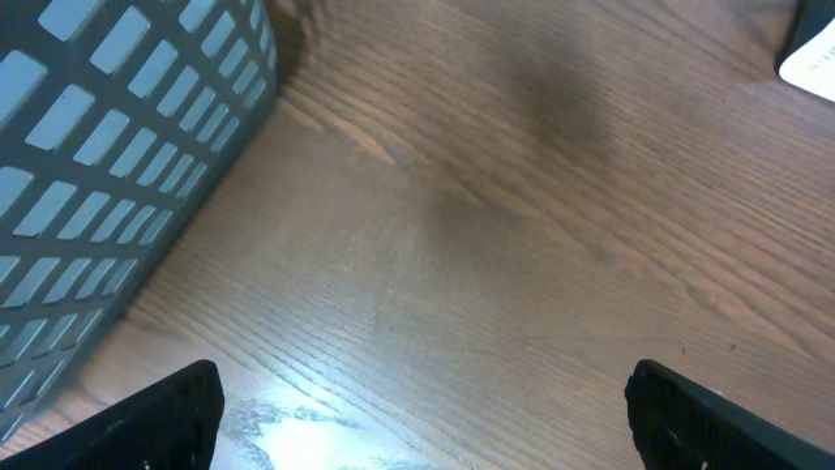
* **planar end effector move to the grey basket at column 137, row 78:** Left: 12cm, up: 5cm
* **the grey basket forward offset from the gripper tips along the gripper's pointing direction:** 12cm
